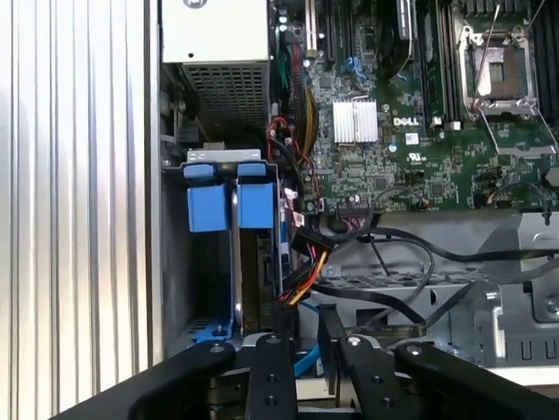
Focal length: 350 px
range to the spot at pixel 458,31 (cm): 35.9
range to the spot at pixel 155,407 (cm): 8.1
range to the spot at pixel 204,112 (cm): 26.3
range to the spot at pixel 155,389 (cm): 8.1
